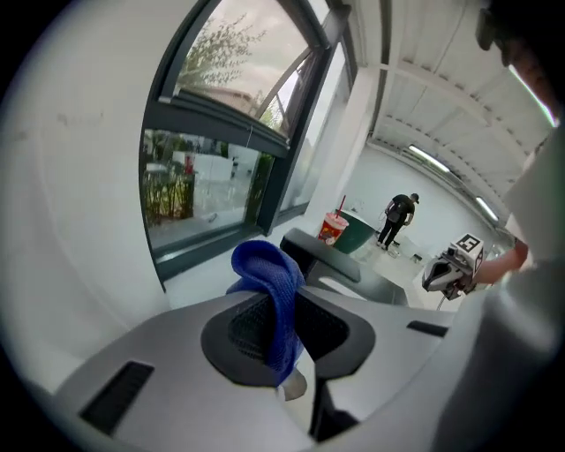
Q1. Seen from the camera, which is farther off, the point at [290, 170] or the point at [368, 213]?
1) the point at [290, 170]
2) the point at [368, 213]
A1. 2)

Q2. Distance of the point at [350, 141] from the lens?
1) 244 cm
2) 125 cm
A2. 2)

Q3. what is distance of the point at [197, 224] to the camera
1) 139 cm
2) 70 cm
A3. 2)

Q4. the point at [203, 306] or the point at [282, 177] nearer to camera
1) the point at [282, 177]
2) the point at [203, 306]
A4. 2)

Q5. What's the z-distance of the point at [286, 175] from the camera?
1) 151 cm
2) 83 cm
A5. 2)

